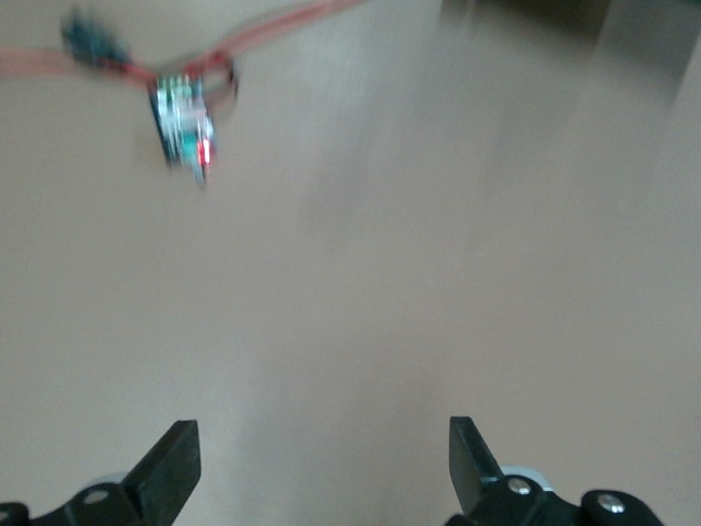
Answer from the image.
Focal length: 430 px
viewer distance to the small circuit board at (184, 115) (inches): 11.2
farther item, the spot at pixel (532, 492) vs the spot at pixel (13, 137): spot at pixel (13, 137)
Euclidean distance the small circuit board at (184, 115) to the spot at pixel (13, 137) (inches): 4.7
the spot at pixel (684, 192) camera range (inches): 12.6
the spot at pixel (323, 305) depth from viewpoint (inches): 12.2
